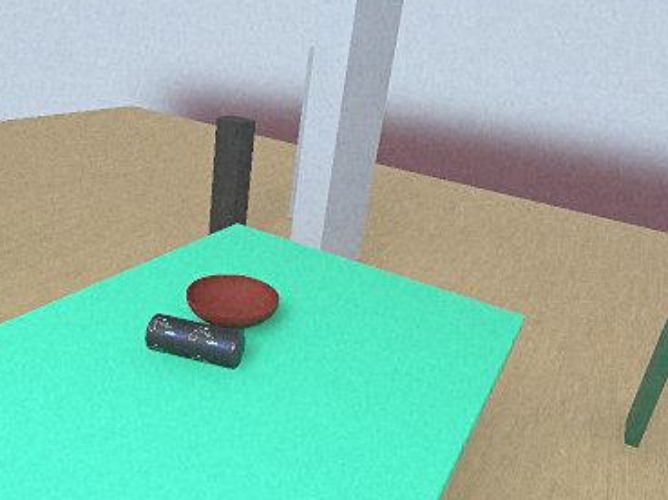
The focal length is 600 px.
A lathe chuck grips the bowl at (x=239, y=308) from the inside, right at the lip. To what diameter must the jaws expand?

146 millimetres

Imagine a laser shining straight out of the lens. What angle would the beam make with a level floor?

22 deg

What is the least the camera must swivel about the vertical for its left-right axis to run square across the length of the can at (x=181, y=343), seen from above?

84 deg

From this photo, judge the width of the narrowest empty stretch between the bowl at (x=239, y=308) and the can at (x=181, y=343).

28 millimetres

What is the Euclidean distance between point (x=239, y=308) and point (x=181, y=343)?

190 millimetres

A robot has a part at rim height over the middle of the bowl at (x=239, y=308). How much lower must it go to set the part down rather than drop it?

42 millimetres

